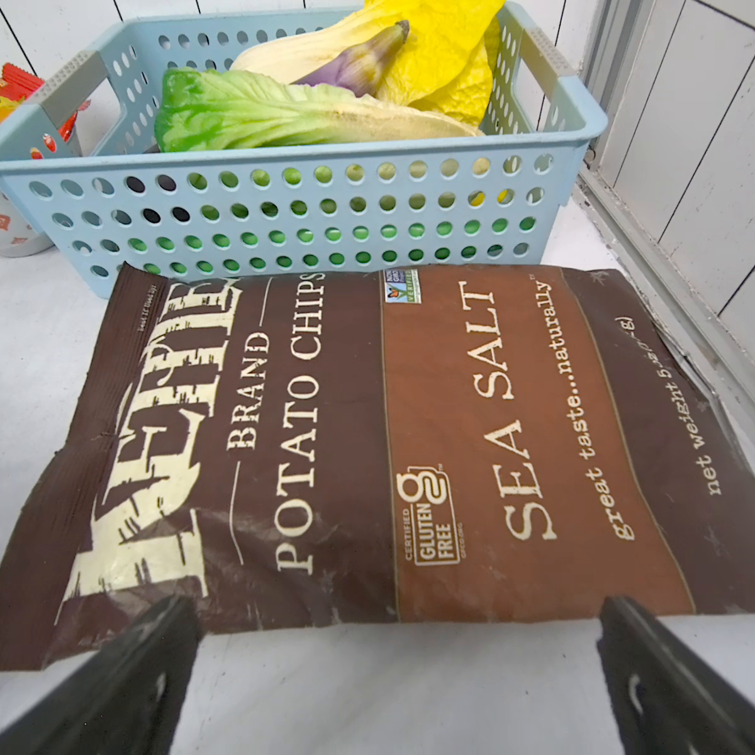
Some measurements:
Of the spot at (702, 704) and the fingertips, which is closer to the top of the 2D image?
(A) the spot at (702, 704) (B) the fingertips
B
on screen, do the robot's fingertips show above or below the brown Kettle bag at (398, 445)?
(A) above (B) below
B
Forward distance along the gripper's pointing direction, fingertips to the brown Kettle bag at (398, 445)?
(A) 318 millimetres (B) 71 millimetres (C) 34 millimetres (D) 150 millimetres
B
